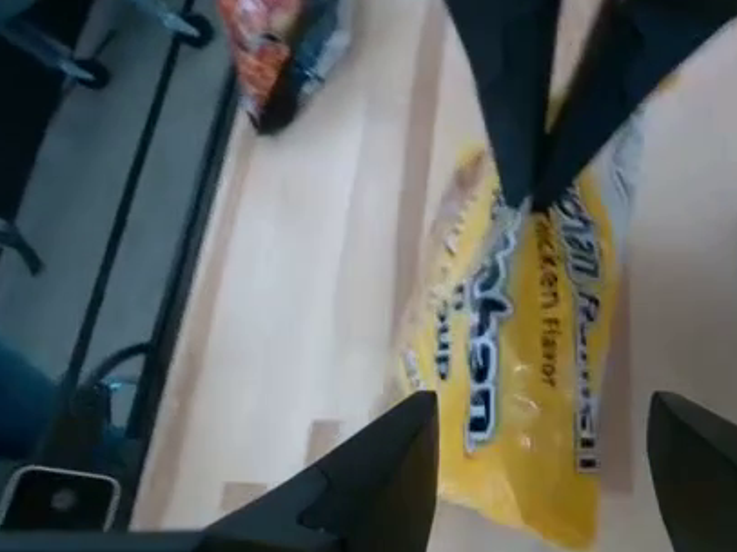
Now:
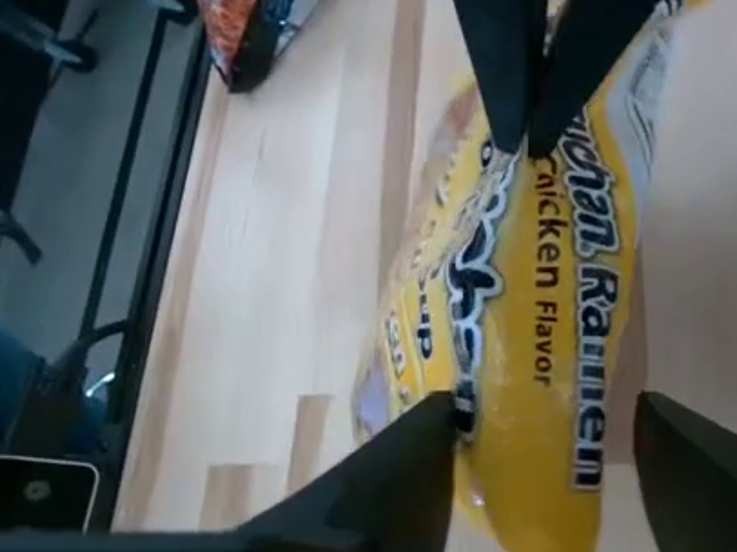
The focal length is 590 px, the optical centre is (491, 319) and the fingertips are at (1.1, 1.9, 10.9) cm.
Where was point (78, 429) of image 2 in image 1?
[102, 444]
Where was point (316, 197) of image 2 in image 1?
[335, 240]
